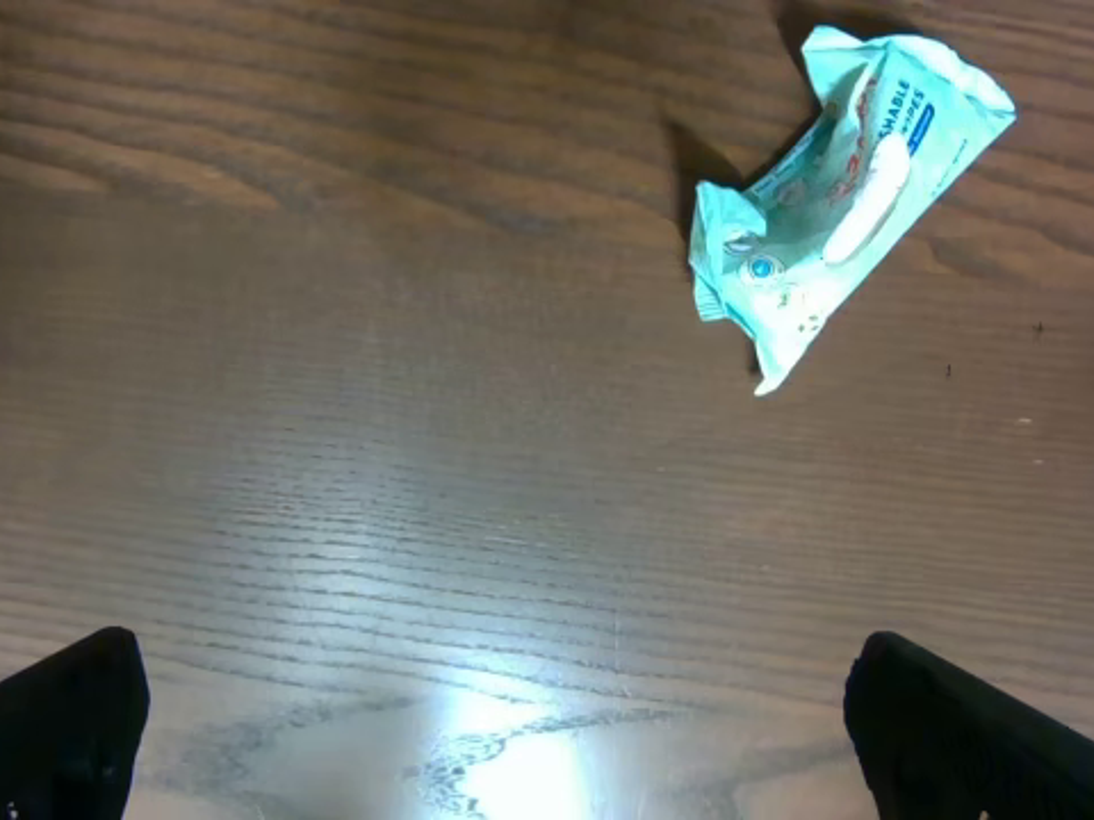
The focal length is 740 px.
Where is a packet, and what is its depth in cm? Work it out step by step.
Location: (792, 240)
Edge pixels: (701, 316), (941, 44)
Span in pixels = sqrt((941 - 701)**2 + (316 - 44)**2) = 363 px
Real span ~ 11.3 cm
Depth = focal length * real span / span in pixels = 740 * 11.3 / 363 = 23.0 cm
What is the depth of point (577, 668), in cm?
29.2
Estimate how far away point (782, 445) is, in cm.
28.4
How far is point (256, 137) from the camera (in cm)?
26.2
